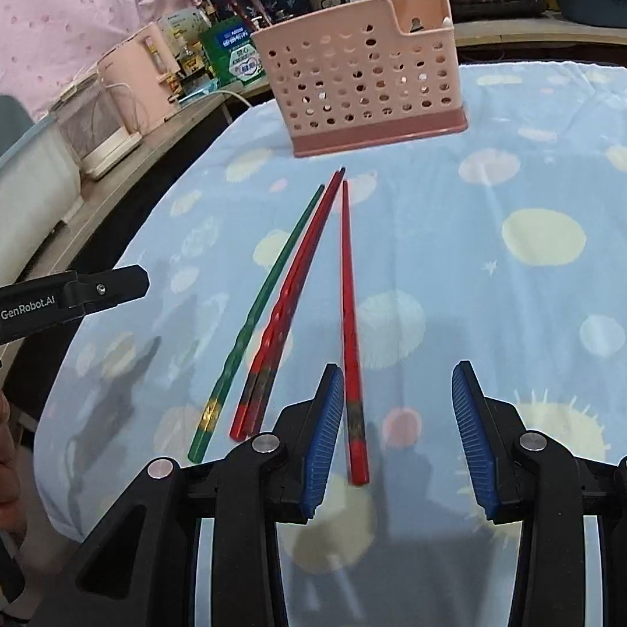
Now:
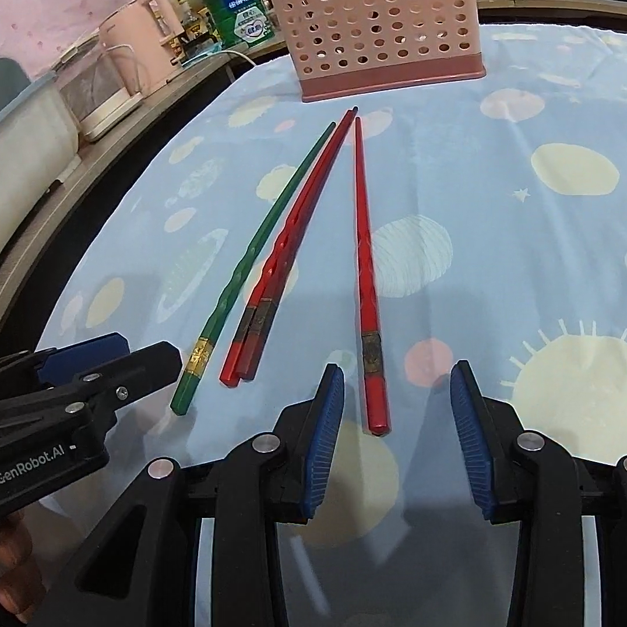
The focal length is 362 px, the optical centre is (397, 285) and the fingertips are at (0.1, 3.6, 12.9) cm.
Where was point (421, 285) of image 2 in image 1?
[396, 359]
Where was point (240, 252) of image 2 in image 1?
[241, 320]
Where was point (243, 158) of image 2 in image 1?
[241, 217]
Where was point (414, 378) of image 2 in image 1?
[390, 440]
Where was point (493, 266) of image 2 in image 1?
[460, 341]
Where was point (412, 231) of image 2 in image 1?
[391, 306]
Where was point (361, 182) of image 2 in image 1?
[347, 253]
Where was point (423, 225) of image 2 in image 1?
[400, 300]
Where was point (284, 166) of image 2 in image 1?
[277, 231]
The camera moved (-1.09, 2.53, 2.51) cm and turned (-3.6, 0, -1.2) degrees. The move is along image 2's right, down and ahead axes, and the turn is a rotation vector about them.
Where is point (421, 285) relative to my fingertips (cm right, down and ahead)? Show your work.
Same point in image 1: (396, 359)
Lens distortion: small
With the camera's turn undone = (396, 359) rotated by (3.6, 0, 1.2) degrees = (395, 336)
Disparity in y = 336 - 285 = 51 px
Pixels from centre = 336 - 285 = 51 px
Depth = (focal length * move down - pixels from centre * move ahead) / disparity = (362 * 2.53 - 51 * 2.51) / 51 = (915.86 - 128.01) / 51 = 787.85 / 51 = 15.4 cm
Right of the camera = (x - centre x) * depth / focal length = (421 - 397) * 15.4 / 362 = 1.0 cm
Down from the camera = (y - centre y) * depth / focal length = (285 - 285) * 15.4 / 362 = 0.0 cm
Offset = (right, down, depth) - fingertips = (1.0, 0.0, 15.4) - (0.1, 3.6, 12.9) = (0.9, -3.6, 2.5) cm
Between the fingers? no
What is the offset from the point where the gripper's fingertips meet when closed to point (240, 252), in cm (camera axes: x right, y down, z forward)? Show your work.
Same point in image 1: (241, 320)
Lens distortion: too large to triangulate
Depth by eye: about 19.7 cm
Right of the camera: about -9.2 cm
Down from the camera: about -2.0 cm
Offset = (right, down, depth) - fingertips = (-9.2, -2.0, 19.7) - (0.1, 3.6, 12.9) = (-9.3, -5.6, 6.8) cm
Between the fingers? no
